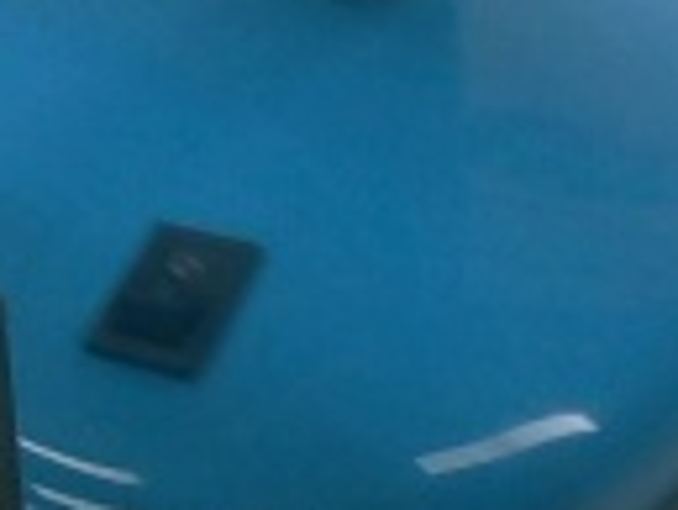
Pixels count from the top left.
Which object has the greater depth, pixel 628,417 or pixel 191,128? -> pixel 191,128
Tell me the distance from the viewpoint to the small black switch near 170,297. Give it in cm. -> 14.0 cm
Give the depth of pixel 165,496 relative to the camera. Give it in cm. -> 12.5 cm
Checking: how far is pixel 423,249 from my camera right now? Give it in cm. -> 14.2 cm
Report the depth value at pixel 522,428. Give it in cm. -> 12.7 cm
